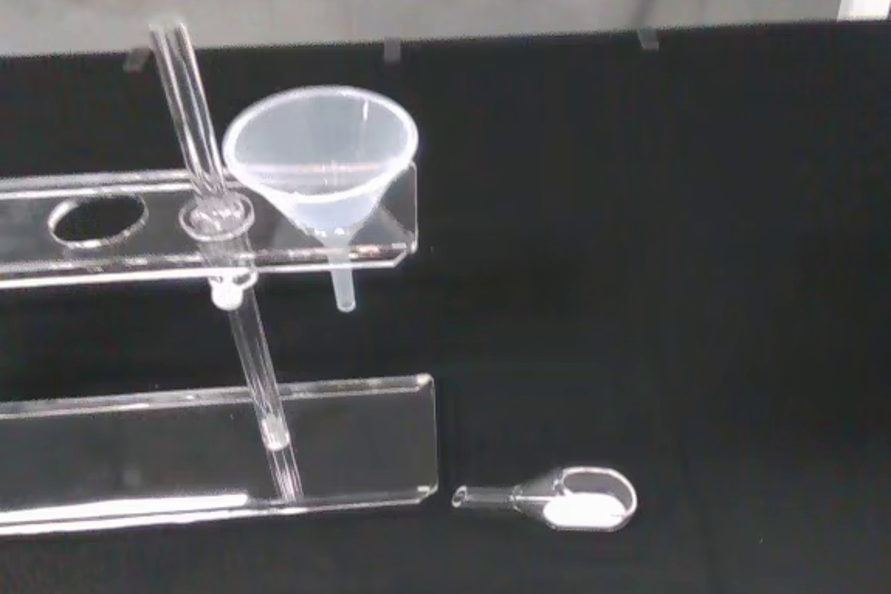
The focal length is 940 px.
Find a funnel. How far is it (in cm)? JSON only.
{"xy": [318, 149], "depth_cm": 47.4}
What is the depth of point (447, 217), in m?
0.769
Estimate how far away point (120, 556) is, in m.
0.534
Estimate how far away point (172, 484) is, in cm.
57.0
